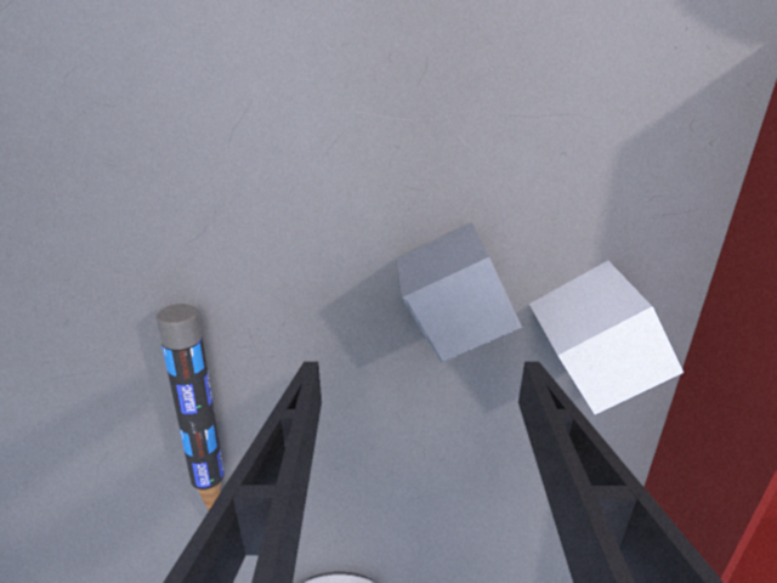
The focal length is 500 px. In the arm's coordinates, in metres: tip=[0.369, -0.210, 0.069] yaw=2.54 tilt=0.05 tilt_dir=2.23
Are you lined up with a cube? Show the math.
Cube: at (455, 294)
Spot straight below the gripper: (408, 305)
Error right in the picture ≈ 0.018 m
Error up in the picture ≈ 0.005 m
Picture right, in the arm's axes = (cos(yaw), sin(yaw)) = (cos(2.54), sin(2.54)) = (-0.824, 0.566)
Picture up, in the arm's axes = (-sin(yaw), cos(yaw)) = (-0.566, -0.824)
Move = error right × picture right + error up × picture up = 0.018 × (-0.824, 0.566) + 0.005 × (-0.566, -0.824) = (-0.018, 0.006) m
New position = tip + move = (0.369, -0.210) + (-0.018, 0.006) = (0.351, -0.204) m
Distance to move = √((-0.018)² + 0.006²) = 0.019 m
Lined up (within 0.02 m)? 0.019 < 0.02, so yes
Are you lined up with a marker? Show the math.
Marker: at (192, 397)
Spot straight below the gripper: (408, 305)
Error right in the picture ≈ -0.103 m
Error up in the picture ≈ -0.060 m
Picture right, in the arm's axes = (cos(yaw), sin(yaw)) = (cos(2.54), sin(2.54)) = (-0.824, 0.566)
Picture up, in the arm's axes = (-sin(yaw), cos(yaw)) = (-0.566, -0.824)
Move = error right × picture right + error up × picture up = -0.103 × (-0.824, 0.566) + (-0.060) × (-0.566, -0.824) = (0.119, -0.009) m
New position = tip + move = (0.369, -0.210) + (0.119, -0.009) = (0.488, -0.219) m
Distance to move = √(0.119² + (-0.009)²) = 0.119 m
Lined up (within 0.02 m)? 0.119 ≥ 0.02, so no
